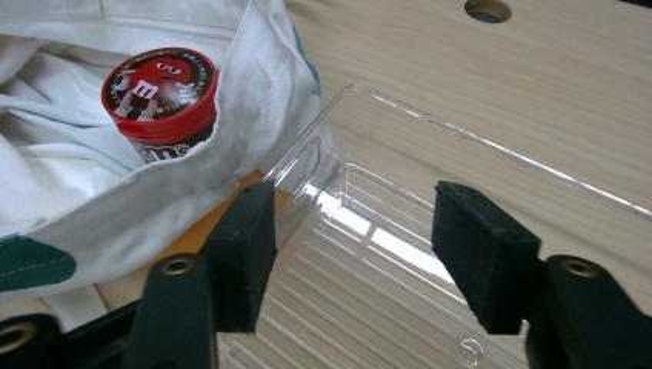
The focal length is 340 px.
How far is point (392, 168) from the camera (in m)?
0.253
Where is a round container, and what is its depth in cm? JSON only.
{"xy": [159, 88], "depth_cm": 18.2}
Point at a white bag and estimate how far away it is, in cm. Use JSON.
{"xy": [99, 209], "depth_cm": 12.1}
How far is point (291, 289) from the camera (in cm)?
20.8
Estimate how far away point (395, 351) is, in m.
0.189
